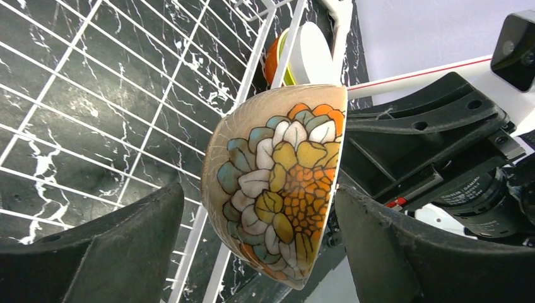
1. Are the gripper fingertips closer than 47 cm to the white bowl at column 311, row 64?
yes
